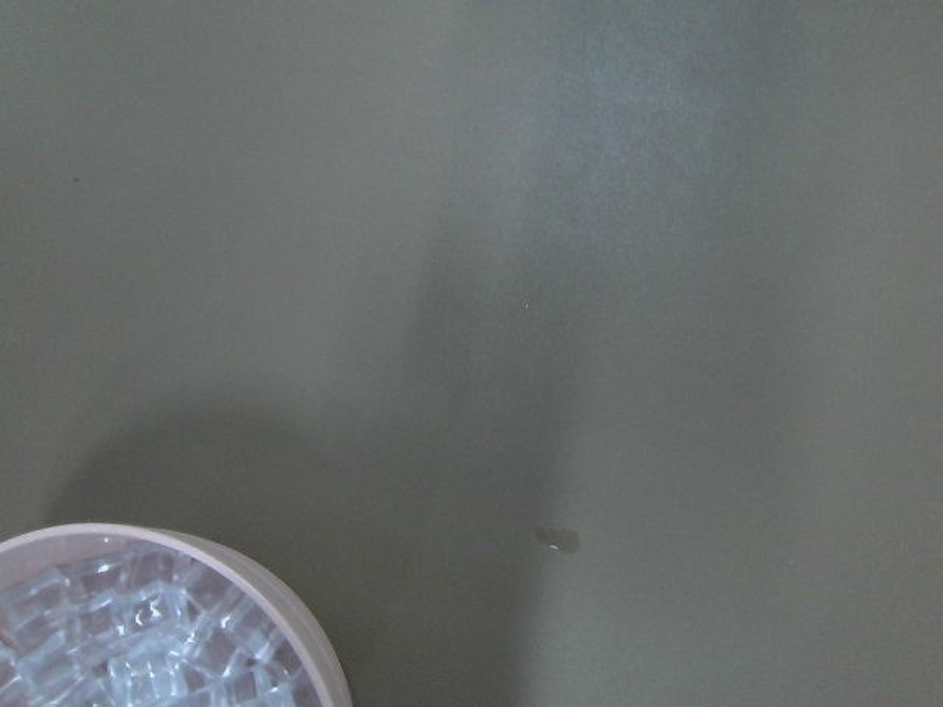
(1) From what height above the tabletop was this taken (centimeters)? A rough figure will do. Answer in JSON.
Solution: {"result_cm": 35}
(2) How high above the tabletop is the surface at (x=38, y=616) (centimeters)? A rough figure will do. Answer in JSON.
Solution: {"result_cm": 6}
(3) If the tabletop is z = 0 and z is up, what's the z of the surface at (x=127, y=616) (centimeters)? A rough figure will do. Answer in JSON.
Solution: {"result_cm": 6}
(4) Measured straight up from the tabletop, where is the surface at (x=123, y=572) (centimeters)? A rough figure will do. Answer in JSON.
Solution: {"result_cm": 5}
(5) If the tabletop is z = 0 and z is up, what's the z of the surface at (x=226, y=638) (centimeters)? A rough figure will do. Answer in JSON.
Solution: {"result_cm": 5}
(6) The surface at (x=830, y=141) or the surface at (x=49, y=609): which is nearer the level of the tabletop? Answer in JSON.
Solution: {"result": "surface at (x=830, y=141)"}
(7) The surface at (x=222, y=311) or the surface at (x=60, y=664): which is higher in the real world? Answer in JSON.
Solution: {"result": "surface at (x=60, y=664)"}
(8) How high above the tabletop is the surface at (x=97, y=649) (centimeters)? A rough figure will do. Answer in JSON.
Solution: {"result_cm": 6}
